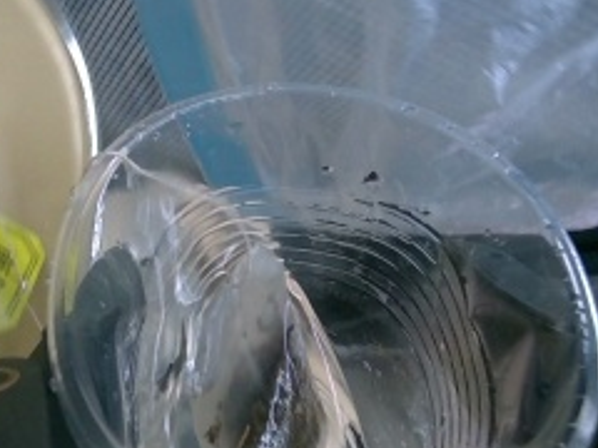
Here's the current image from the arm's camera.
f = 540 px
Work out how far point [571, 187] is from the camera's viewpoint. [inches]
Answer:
7.5in
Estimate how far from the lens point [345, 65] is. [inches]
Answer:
6.7in
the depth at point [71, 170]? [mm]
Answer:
131mm
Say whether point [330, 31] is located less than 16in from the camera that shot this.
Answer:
Yep
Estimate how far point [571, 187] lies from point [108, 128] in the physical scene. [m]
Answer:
0.197m
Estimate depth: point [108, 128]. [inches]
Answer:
10.0in
